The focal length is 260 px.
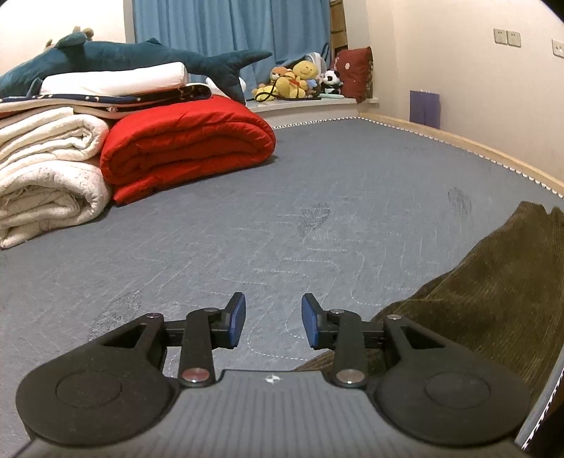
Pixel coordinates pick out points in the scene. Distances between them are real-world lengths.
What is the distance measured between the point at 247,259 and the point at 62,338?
0.372m

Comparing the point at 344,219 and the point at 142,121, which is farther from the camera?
the point at 142,121

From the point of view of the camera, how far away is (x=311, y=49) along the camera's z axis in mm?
1833

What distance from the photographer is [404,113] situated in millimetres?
1582

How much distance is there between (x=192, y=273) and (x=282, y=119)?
49.01 inches

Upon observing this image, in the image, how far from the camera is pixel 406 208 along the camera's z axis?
1.824ft

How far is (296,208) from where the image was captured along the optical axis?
1.995ft

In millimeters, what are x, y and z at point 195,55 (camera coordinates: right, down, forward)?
(-304, -701, 799)

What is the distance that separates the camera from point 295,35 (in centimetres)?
175.9

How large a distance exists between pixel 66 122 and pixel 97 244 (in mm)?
435

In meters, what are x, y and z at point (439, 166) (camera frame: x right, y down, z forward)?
(0.593, -0.257, 0.784)

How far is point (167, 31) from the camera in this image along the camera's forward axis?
1343 mm

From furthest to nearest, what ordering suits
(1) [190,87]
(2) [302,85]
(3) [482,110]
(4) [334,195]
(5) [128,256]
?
(2) [302,85], (3) [482,110], (1) [190,87], (4) [334,195], (5) [128,256]

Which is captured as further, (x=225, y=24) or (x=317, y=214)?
(x=225, y=24)

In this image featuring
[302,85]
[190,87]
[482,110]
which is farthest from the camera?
[302,85]

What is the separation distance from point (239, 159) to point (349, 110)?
42.42 inches

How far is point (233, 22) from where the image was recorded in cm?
149.2

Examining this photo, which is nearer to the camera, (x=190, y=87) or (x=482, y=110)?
(x=190, y=87)

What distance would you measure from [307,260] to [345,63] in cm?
164.7

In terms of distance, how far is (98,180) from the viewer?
0.668 meters

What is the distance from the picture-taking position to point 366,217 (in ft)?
1.774

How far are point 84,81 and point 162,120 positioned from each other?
0.383m

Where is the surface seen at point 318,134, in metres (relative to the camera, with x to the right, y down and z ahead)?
(0.221, -0.512, 1.219)
